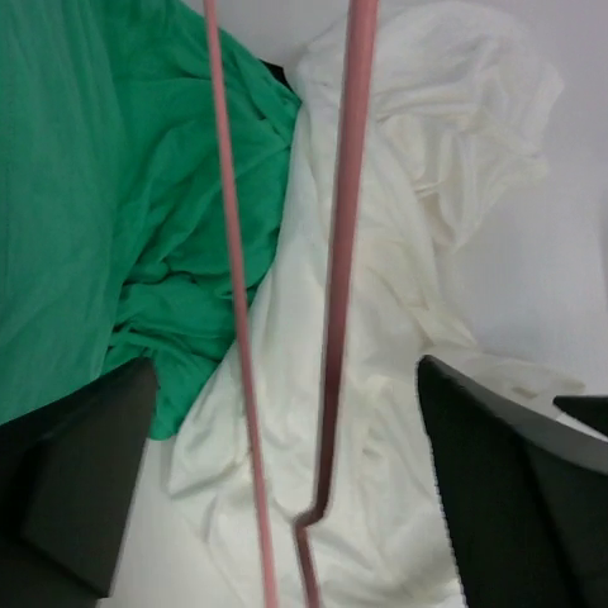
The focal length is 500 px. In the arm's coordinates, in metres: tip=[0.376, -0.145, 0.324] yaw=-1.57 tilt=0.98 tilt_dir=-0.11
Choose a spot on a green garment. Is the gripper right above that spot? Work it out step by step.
Green garment: at (108, 269)
Where the gripper would land: (234, 359)
Gap right in the picture ≈ -0.082 m
Gap up in the picture ≈ 0.055 m
Picture right, in the arm's axes = (cos(yaw), sin(yaw)) = (cos(-1.57), sin(-1.57)) = (0.001, -1.000)
Picture up, in the arm's axes = (-sin(yaw), cos(yaw)) = (1.000, 0.001)
Move = gap right × picture right + gap up × picture up = -0.082 × (0.001, -1.000) + 0.055 × (1.000, 0.001) = (0.055, 0.082) m
Goal = tip + move = (0.376, -0.145) + (0.055, 0.082) = (0.431, -0.063) m
Distance to move = √(0.055² + 0.082²) = 0.099 m
Lined up (within 0.02 m)? 0.099 ≥ 0.02, so no
